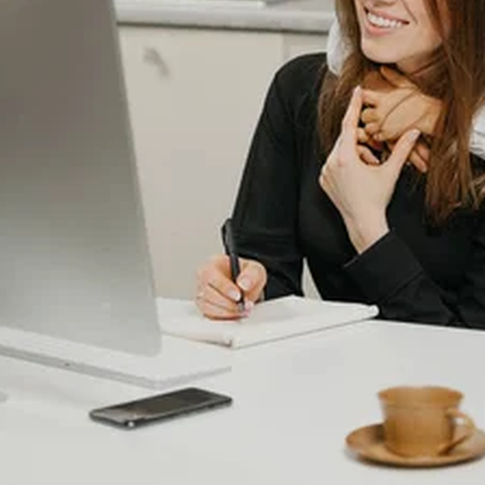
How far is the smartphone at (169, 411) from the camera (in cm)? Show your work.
Edges: (99, 422), (222, 394)
Real size parallel to the image plane ≈ 12.6 cm
Size in the image = √((222 − 99)² + (422 − 394)²) = 126 px
Focal length ≈ 2060 px
Depth = focal length × real size ÷ size in the image = 2060 × 12.6 ÷ 126 = 206.0 cm
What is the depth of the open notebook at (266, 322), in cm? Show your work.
Edges: (159, 323), (373, 319)
Real size parallel to the image plane ≈ 24.7 cm
Size in the image = √((373 − 159)² + (323 − 319)²) = 214 px
Depth = focal length × real size ÷ size in the image = 2060 × 24.7 ÷ 214 = 237.8 cm
